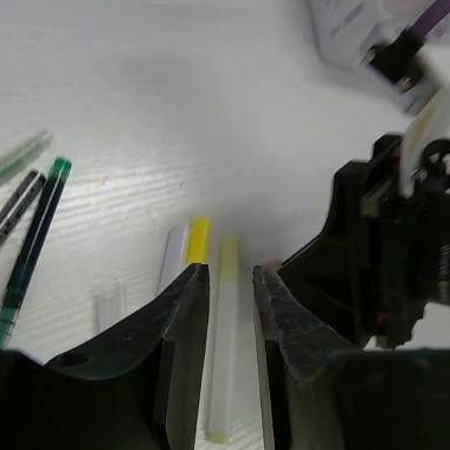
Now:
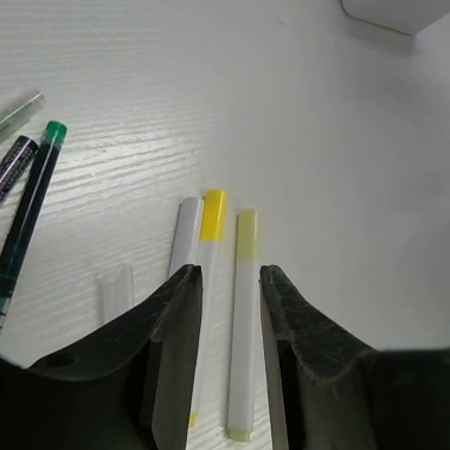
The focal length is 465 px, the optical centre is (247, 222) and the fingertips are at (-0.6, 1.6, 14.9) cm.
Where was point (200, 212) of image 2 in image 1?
[187, 237]
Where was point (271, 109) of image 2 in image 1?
[253, 147]
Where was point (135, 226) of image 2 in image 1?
[130, 249]
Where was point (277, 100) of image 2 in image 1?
[259, 138]
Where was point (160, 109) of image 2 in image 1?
[153, 147]
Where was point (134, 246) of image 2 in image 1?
[128, 267]
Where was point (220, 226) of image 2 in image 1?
[205, 250]
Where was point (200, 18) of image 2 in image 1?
[190, 67]
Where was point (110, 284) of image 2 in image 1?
[106, 300]
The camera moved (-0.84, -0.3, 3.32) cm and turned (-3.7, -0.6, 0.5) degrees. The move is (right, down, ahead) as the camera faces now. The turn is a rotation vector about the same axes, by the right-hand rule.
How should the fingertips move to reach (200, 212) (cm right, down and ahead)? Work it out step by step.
In image 1: (187, 237)
Lens distortion: small
Without the rotation = (187, 237) rotated by (3.7, 0.6, -0.5) degrees = (192, 207)
Disparity in x = 192 - 200 = -8 px, too small to triangulate
Depth by eye ≈ 25.3 cm
Right of the camera = (x - centre x) · depth / focal length = (200 - 247) · 25.3 / 465 = -2.6 cm
Down from the camera = (y - centre y) · depth / focal length = (212 - 222) · 25.3 / 465 = -0.5 cm
Offset = (right, down, depth) - fingertips = (-2.6, -0.5, 25.3) - (-0.6, 1.6, 14.9) = (-2.0, -2.1, 10.4) cm
Between the fingers? no
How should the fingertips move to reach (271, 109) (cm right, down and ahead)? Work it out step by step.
In image 1: (253, 147)
Lens distortion: small
Without the rotation = (253, 147) rotated by (3.7, 0.6, -0.5) degrees = (257, 116)
Disparity in x = 257 - 271 = -14 px
Pixels from centre = 257 - 247 = 10 px
Depth = (focal length · move right - pixels from centre · move ahead) / disparity = (465 · (-0.84) - 10 · 3.32) / (-14) = (-390.6 - 33.2) / (-14) = -423.8 / (-14) = 30.3 cm
Right of the camera = (x - centre x) · depth / focal length = (271 - 247) · 30.3 / 465 = 1.6 cm
Down from the camera = (y - centre y) · depth / focal length = (109 - 222) · 30.3 / 465 = -7.4 cm
Offset = (right, down, depth) - fingertips = (1.6, -7.4, 30.3) - (-0.6, 1.6, 14.9) = (2.2, -9.0, 15.4) cm
Between the fingers? no
